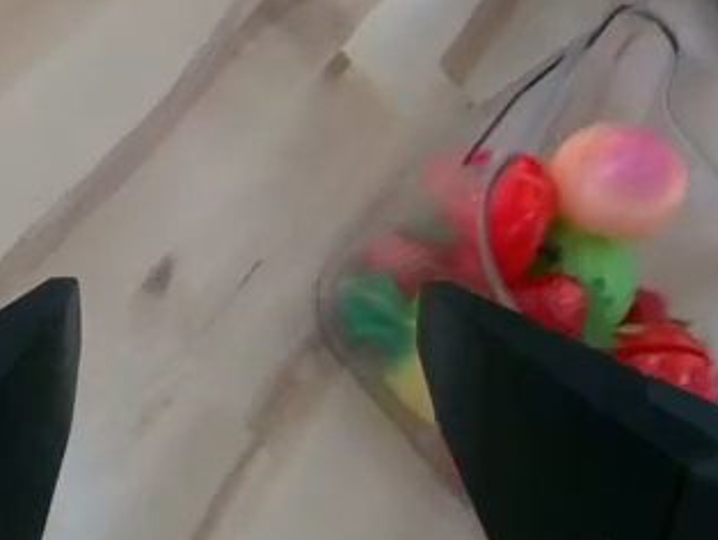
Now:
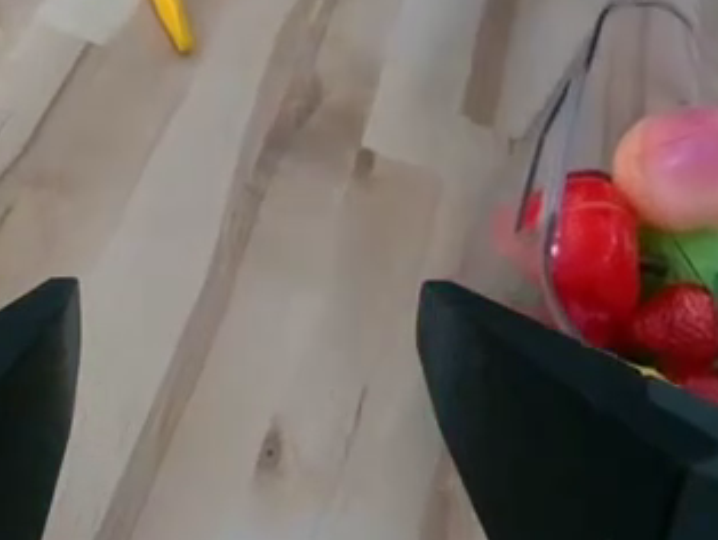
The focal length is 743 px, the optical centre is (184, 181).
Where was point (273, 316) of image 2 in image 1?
[206, 163]
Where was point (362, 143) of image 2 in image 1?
[343, 47]
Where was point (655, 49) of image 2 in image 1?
[619, 84]
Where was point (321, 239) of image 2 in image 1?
[275, 114]
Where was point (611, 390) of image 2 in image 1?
on the gripper
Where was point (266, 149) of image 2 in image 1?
[257, 13]
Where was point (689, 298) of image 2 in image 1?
[566, 287]
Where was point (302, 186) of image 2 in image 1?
[277, 61]
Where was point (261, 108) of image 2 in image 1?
out of view
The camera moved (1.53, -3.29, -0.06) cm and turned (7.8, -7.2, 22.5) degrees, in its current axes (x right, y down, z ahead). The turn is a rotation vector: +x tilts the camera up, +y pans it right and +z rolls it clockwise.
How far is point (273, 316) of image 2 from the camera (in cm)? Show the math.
Match in image 1: (206, 163)
Lens distortion: small
Without the rotation = (206, 163) rotated by (-7.8, 7.2, -22.5) degrees = (309, 237)
Parallax in y = 237 - 316 = -79 px
Pixels from centre = 237 - 181 = 56 px
Depth = (focal length * move down - pixels from centre * move ahead) / parallax = (743 * (-3.29) - 56 * (-0.06)) / (-79) = (-2444.47 - (-3.36)) / (-79) = -2441.11 / (-79) = 30.9 cm
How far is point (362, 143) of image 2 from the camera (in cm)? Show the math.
Match in image 1: (343, 47)
Lens distortion: small
Without the rotation = (343, 47) rotated by (-7.8, 7.2, -22.5) degrees = (392, 76)
Parallax in y = 76 - 143 = -67 px
Pixels from centre = 76 - 181 = -105 px
Depth = (focal length * move down - pixels from centre * move ahead) / parallax = (743 * (-3.29) - (-105) * (-0.06)) / (-67) = (-2444.47 - 6.3) / (-67) = -2450.77 / (-67) = 36.6 cm
